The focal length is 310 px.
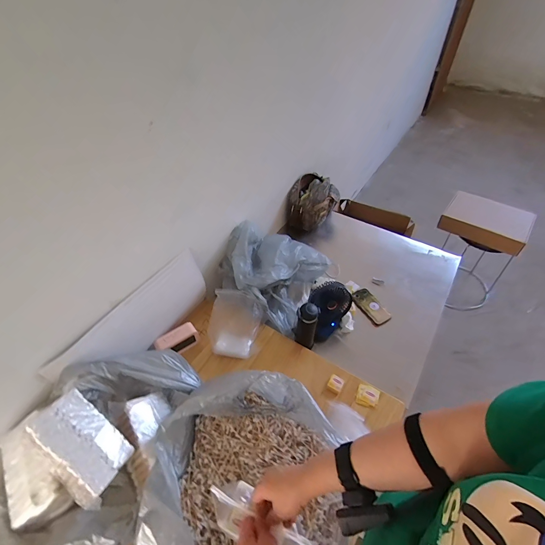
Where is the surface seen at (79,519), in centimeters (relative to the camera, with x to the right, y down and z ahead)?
(-39.4, 50.5, 64.0)

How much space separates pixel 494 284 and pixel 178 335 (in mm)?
1921

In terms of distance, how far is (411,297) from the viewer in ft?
5.072

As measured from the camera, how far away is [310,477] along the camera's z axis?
46.5cm

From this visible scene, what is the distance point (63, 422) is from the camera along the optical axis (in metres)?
0.665

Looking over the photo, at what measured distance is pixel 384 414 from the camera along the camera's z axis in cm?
93.7

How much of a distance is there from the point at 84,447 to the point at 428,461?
667mm

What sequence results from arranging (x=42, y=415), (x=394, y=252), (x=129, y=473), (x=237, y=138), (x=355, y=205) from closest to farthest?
(x=42, y=415)
(x=129, y=473)
(x=394, y=252)
(x=237, y=138)
(x=355, y=205)

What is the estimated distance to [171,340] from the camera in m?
1.025

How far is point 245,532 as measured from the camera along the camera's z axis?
483 millimetres

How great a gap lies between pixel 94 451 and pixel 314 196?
52.31 inches

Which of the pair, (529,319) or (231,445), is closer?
(231,445)

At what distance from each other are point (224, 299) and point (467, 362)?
1377 mm

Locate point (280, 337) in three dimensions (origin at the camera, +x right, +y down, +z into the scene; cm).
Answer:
(2.9, 23.5, 112.9)

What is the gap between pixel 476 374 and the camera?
1614 mm

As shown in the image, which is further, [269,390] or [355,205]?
[355,205]

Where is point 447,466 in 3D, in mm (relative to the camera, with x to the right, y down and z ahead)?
(202, 224, 361)

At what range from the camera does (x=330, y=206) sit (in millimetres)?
1709

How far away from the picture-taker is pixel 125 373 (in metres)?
0.810

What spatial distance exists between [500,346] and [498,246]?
574 mm

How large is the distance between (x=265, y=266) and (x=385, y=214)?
3.746 ft

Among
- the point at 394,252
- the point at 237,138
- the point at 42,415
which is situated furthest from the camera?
the point at 237,138

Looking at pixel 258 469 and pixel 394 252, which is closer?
pixel 258 469
